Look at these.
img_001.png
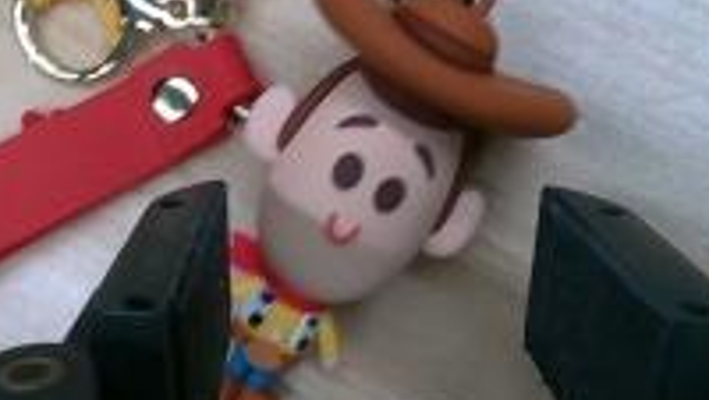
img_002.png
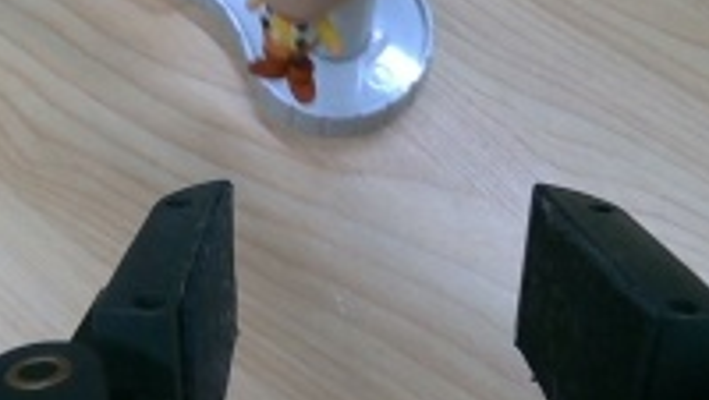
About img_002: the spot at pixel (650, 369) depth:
76 mm
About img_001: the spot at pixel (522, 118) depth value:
98 mm
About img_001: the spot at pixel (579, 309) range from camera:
88 mm
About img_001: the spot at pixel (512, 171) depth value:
124 mm
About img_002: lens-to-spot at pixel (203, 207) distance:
97 mm
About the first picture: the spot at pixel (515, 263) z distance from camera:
122 mm
